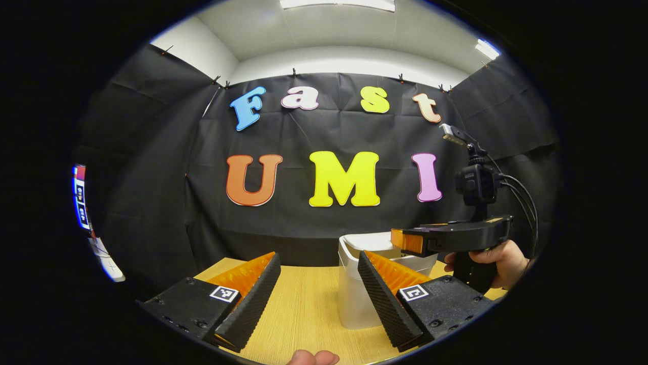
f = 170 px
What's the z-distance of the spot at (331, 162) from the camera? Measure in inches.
about 29.0 inches
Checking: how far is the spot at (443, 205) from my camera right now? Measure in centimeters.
about 69.9 centimeters
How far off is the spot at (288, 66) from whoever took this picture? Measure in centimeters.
about 84.4 centimeters
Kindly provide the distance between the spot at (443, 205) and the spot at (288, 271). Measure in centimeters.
about 85.9 centimeters
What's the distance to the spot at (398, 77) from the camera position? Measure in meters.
about 0.852 meters
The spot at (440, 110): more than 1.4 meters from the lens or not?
no
